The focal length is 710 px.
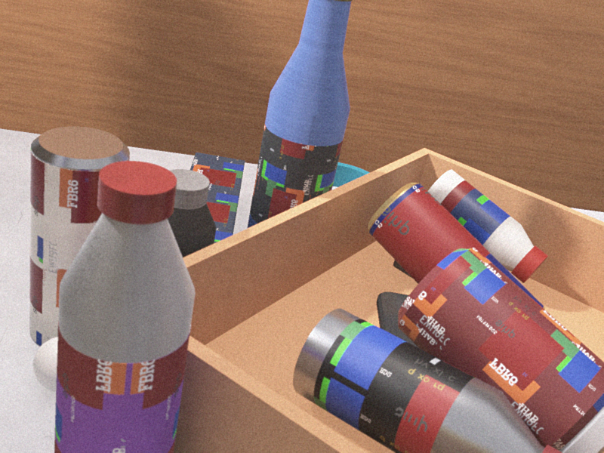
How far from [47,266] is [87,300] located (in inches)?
5.48

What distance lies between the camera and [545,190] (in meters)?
1.073

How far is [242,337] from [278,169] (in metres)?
0.125

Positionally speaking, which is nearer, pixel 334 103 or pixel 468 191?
pixel 334 103

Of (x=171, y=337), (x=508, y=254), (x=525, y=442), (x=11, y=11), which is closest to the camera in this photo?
(x=171, y=337)

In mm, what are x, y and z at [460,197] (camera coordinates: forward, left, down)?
(591, -131, -24)

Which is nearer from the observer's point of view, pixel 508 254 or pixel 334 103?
pixel 334 103

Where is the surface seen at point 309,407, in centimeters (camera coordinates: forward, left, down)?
(43.5, -0.5, 11.1)

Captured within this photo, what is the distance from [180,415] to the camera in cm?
36.9

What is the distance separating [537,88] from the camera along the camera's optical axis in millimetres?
993

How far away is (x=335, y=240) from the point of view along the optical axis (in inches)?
22.38

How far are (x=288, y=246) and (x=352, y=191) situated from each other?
0.080 meters

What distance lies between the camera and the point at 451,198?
59.2 cm

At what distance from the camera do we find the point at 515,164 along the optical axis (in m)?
1.048

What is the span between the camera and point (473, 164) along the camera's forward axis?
104.2 centimetres

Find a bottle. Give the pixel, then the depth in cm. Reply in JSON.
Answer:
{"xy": [124, 321], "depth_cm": 28.1}

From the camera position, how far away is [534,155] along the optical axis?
104.3 cm

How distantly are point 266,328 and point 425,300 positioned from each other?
0.127m
